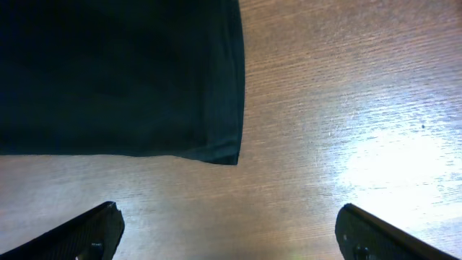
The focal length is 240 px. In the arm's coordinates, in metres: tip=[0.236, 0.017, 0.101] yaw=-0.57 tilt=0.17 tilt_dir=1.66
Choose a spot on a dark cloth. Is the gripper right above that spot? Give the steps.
Dark cloth: pixel (123, 68)
Where the gripper would land: (243, 132)
Gap right in the image ≈ -0.103 m
Gap up in the image ≈ 0.053 m
Image right, in the arm's axes = (cos(yaw), sin(yaw)) = (cos(-0.57), sin(-0.57)) = (0.842, -0.540)
Image up, in the arm's axes = (-sin(yaw), cos(yaw)) = (0.540, 0.842)
Move = gap right × image right + gap up × image up = -0.103 × (0.842, -0.540) + 0.053 × (0.540, 0.842) = (-0.058, 0.100) m
Target = tip + move = (0.236, 0.017) + (-0.058, 0.100) = (0.178, 0.117) m
Distance to move = √((-0.058)² + 0.100²) = 0.116 m
Lined up (within 0.02 m)? 0.116 ≥ 0.02, so no
